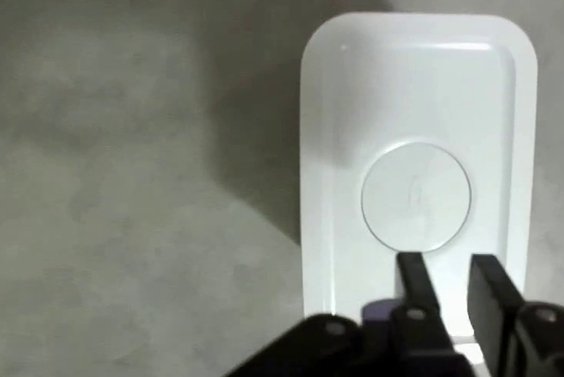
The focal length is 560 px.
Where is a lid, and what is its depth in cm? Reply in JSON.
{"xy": [427, 94], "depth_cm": 24.9}
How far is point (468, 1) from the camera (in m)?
0.40
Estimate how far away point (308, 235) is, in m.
0.26
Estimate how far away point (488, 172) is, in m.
0.26
